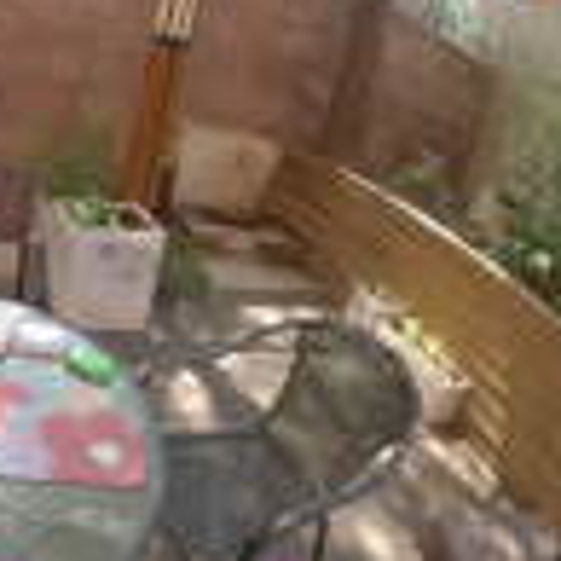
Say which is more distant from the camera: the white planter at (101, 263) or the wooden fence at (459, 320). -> wooden fence
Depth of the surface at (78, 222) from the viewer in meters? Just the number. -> 2.15
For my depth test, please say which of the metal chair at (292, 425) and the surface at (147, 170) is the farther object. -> surface at (147, 170)
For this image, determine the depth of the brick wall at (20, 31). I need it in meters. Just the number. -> 2.88
